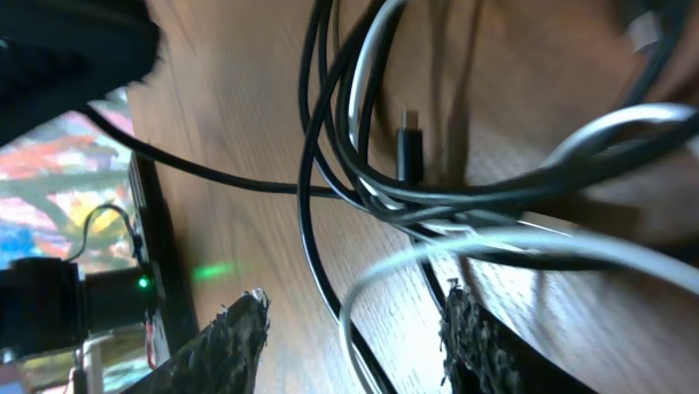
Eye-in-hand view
Operator: Could you check which is nearer to the camera, the point at [157, 347] or the point at [552, 143]?
1: the point at [552, 143]
2: the point at [157, 347]
Robot: 1
Operator: Between the point at [552, 143] and the point at [26, 149], what's the distance?
1: 3402 mm
2: 653 mm
3: 1131 mm
4: 1962 mm
Robot: 3
Operator: Please determine how far apart the point at [63, 83] and the point at [602, 178] are.
1: 208 mm
2: 131 mm
3: 329 mm
Robot: 2
Operator: The point at [69, 157] and the point at [681, 183]: which of them is farther from the lens?
1: the point at [681, 183]
2: the point at [69, 157]
Robot: 2
